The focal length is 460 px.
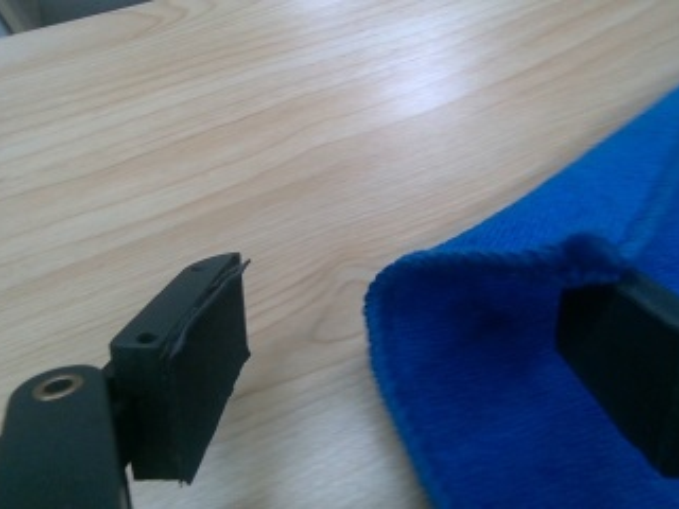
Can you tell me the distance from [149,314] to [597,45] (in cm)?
20.3

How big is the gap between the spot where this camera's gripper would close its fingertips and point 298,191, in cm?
5.2

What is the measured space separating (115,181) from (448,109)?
118mm

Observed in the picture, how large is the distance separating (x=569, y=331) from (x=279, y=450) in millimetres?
68

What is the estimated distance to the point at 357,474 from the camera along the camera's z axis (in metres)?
0.10

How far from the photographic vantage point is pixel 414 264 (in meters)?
0.09

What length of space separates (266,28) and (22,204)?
119 millimetres

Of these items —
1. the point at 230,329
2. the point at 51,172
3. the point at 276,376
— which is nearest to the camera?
the point at 230,329

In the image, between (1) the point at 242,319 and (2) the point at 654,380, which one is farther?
(1) the point at 242,319

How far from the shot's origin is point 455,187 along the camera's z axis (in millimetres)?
147

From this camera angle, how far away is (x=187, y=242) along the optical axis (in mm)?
139

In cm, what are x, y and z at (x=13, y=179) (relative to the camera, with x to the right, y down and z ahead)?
(-10.8, -2.5, 15.5)

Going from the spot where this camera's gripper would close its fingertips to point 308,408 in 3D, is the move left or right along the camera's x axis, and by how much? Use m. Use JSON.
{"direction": "left", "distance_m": 0.021}

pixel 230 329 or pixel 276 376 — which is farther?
pixel 276 376

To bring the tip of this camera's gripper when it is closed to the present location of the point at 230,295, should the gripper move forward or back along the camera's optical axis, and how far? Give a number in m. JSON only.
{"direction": "back", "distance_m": 0.025}

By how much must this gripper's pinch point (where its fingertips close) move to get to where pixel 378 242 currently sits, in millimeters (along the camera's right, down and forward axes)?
(-2, -11, 23)

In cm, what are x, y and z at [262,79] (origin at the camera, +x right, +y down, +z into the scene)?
(-3.0, -6.8, 18.1)

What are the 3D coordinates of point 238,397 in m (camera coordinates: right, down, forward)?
(-0.024, 0.035, 0.112)

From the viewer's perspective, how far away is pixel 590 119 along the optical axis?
0.16 meters

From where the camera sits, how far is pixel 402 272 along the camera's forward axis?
9.1 cm

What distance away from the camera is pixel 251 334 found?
0.12 metres

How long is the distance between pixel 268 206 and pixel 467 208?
0.06m

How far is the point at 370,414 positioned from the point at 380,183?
74mm

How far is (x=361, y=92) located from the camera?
0.17 meters

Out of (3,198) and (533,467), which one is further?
(3,198)

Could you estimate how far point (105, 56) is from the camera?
193 mm

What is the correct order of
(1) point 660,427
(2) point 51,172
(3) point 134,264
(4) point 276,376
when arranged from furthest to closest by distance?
(2) point 51,172, (3) point 134,264, (4) point 276,376, (1) point 660,427
